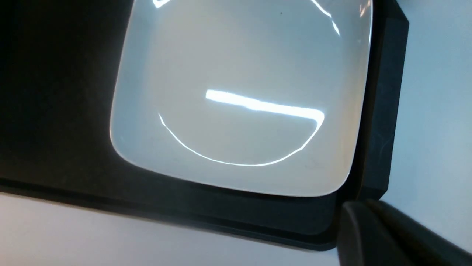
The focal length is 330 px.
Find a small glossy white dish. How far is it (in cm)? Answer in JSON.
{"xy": [238, 99], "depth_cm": 34.2}
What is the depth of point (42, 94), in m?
0.335
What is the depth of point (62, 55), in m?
0.340
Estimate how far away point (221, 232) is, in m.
0.329
